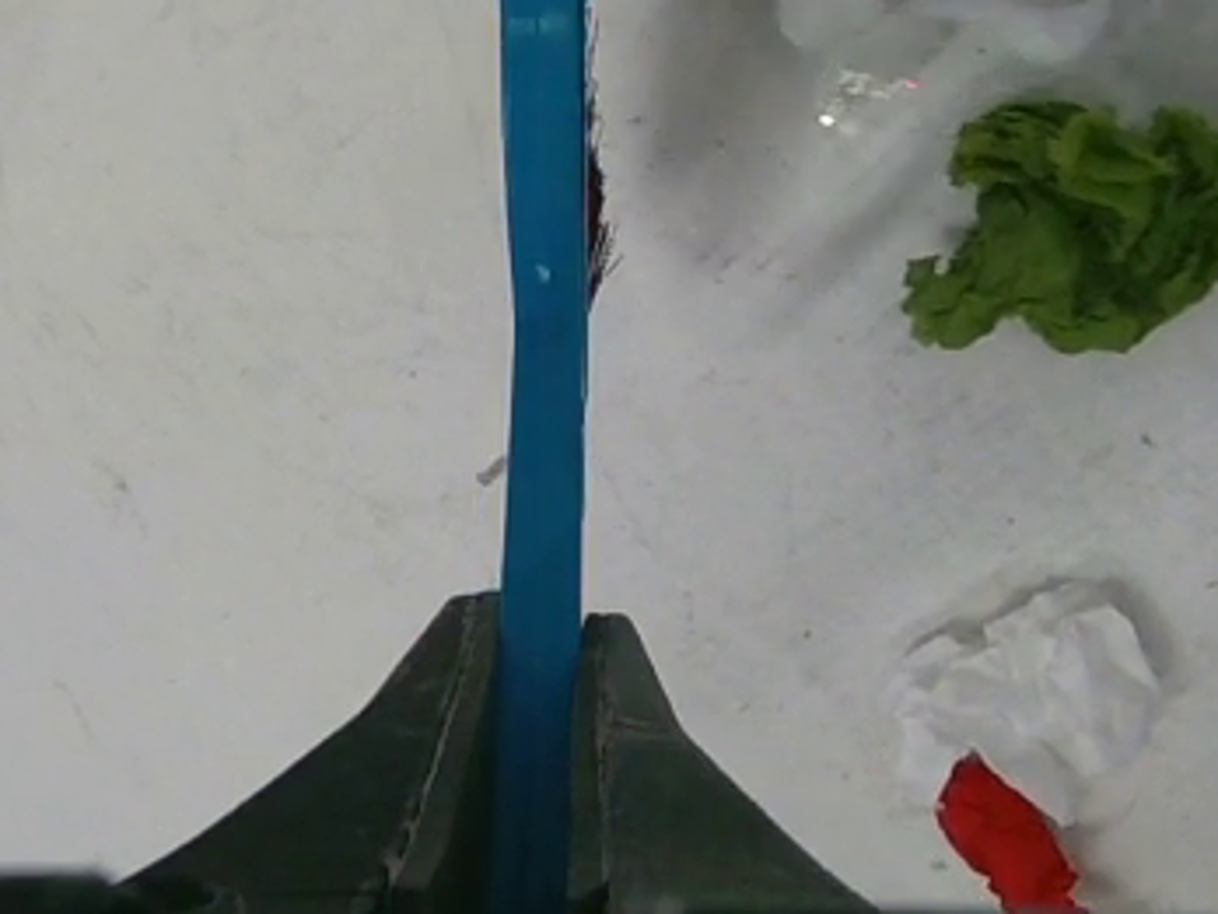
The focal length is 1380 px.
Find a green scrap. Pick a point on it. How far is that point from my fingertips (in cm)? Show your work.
Where the fingertips would meet: at (544, 640), depth ≈ 14.9 cm
Green scrap: at (1107, 222), depth ≈ 21.1 cm
Forward = object depth - fingertip depth = 21.1 - 14.9 = 6.2 cm
Right of the fingertips ≈ 8.4 cm
Down from the fingertips ≈ -5.7 cm
Straight-line distance = sqrt(forward^2 + right^2 + down^2) = sqrt(6.2^2 + 8.4^2 + (-5.7)^2) = 11.9 cm
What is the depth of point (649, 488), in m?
0.294
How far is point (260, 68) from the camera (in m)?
0.290
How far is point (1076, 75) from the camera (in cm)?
21.7
